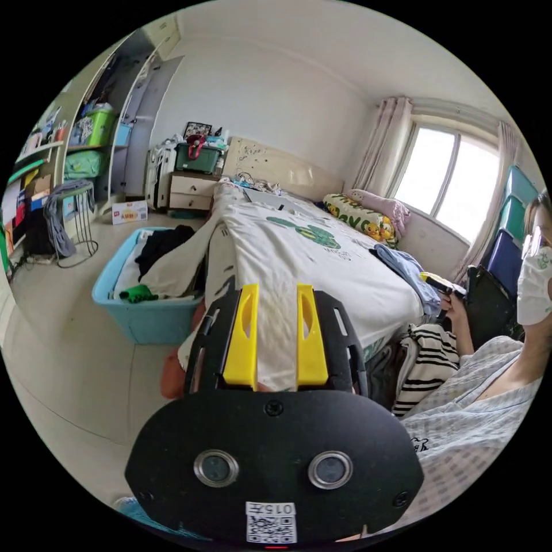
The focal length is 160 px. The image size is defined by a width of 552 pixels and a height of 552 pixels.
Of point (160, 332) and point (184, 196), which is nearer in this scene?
point (160, 332)

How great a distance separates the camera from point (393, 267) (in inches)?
36.69

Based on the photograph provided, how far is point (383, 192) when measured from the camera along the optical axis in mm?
2694

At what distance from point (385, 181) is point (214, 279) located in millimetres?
3849

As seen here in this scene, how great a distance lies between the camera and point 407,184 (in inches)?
94.38

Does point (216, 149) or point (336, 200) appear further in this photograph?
point (336, 200)

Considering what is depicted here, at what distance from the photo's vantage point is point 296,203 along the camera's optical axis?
2.28 metres

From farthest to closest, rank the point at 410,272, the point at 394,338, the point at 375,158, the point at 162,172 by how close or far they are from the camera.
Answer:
the point at 375,158 → the point at 162,172 → the point at 410,272 → the point at 394,338

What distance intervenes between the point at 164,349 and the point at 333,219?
7.733 feet

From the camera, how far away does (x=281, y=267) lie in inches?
14.99

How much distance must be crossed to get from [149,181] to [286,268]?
9.234ft

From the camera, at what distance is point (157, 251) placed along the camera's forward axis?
0.72 m

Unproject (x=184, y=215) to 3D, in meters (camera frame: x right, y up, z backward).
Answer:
(-1.483, 1.014, -2.161)

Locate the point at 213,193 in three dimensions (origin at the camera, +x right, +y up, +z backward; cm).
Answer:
(-101.0, 133.6, -215.0)

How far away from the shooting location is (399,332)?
584mm

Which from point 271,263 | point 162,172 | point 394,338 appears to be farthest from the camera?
point 162,172

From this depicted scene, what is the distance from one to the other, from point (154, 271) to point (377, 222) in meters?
2.58

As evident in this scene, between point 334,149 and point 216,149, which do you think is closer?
point 216,149

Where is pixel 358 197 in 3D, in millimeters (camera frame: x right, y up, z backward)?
(1456, 1526, -2530)

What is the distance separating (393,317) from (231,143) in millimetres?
3398

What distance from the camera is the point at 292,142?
255.2 cm

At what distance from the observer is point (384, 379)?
52.1 cm

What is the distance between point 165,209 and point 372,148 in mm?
4366
